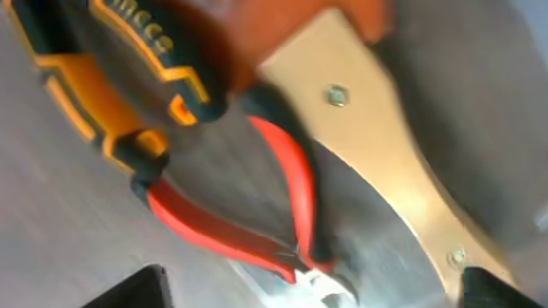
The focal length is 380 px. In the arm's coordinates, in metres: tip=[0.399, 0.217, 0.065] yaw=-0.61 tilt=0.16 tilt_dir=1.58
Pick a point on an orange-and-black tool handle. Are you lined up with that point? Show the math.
Orange-and-black tool handle: pixel (138, 29)
Spot straight below the gripper: (326, 176)
Offset right in the image ≈ -0.060 m
Offset up in the image ≈ 0.060 m
Image right, in the arm's axes = (cos(yaw), sin(yaw)) = (cos(-0.61), sin(-0.61)) = (0.820, -0.573)
Image up, in the arm's axes = (-sin(yaw), cos(yaw)) = (0.573, 0.820)
Move = offset right × image right + offset up × image up = -0.060 × (0.820, -0.573) + 0.060 × (0.573, 0.820) = (-0.015, 0.084) m
New position = tip + move = (0.399, 0.217) + (-0.015, 0.084) = (0.384, 0.301) m
Length of the move = √((-0.015)² + 0.084²) = 0.085 m
Lined up (within 0.02 m)? 0.085 ≥ 0.02, so no
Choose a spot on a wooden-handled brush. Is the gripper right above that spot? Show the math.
Wooden-handled brush: pixel (390, 171)
Spot straight below the gripper: (326, 176)
Offset right in the image ≈ 0.024 m
Offset up in the image ≈ 0.012 m
Image right, in the arm's axes = (cos(yaw), sin(yaw)) = (cos(-0.61), sin(-0.61)) = (0.820, -0.573)
Image up, in the arm's axes = (-sin(yaw), cos(yaw)) = (0.573, 0.820)
Move = offset right × image right + offset up × image up = 0.024 × (0.820, -0.573) + 0.012 × (0.573, 0.820) = (0.027, -0.004) m
New position = tip + move = (0.399, 0.217) + (0.027, -0.004) = (0.426, 0.213) m
Length of the move = √(0.027² + (-0.004)²) = 0.027 m
Lined up (within 0.02 m)? 0.027 ≥ 0.02, so no
